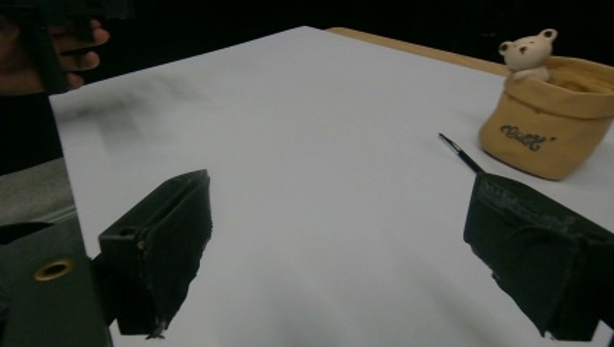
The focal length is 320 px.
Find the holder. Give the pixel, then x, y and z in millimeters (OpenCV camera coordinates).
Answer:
[555, 120], at (181, -38, 227)

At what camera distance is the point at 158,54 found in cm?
117.0

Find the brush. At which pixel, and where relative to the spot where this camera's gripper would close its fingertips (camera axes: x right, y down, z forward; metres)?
(458, 153), offset (0.132, -0.024, 0.180)

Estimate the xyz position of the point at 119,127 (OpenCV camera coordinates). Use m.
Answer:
(-0.234, -0.057, 0.391)

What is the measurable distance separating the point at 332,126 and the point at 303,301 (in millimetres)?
209

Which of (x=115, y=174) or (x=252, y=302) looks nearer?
(x=252, y=302)

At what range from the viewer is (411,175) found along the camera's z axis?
275 mm

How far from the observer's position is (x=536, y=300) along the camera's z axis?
0.068m

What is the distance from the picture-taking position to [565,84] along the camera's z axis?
263 millimetres

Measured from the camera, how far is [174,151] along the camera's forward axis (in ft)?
1.116

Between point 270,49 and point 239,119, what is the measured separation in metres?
0.268

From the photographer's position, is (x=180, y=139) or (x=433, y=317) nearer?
(x=433, y=317)

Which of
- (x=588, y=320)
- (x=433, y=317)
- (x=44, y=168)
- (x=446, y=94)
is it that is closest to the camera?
(x=588, y=320)

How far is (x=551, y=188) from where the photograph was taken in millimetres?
247

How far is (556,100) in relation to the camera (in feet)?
0.724

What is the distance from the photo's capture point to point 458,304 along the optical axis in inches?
7.15

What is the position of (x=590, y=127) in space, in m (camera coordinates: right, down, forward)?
(0.201, -0.032, 0.222)

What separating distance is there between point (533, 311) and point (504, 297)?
137mm

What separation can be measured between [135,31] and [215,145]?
3.328ft
